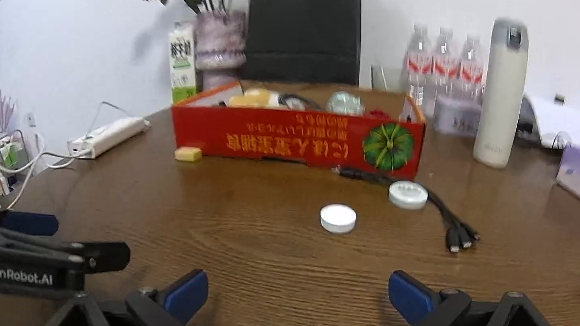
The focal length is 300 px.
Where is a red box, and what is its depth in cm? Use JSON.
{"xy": [384, 144], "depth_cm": 31.7}
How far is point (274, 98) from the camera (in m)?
0.50
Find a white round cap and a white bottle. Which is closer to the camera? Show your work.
White round cap: at (337, 218), depth ≈ 24.4 cm
White bottle: at (509, 44), depth ≈ 29.6 cm
Depths: 24.4 < 29.6
Answer: white round cap
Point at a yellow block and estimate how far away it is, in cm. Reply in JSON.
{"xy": [192, 154], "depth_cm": 36.6}
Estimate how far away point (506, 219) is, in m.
0.26
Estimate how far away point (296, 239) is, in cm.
23.4
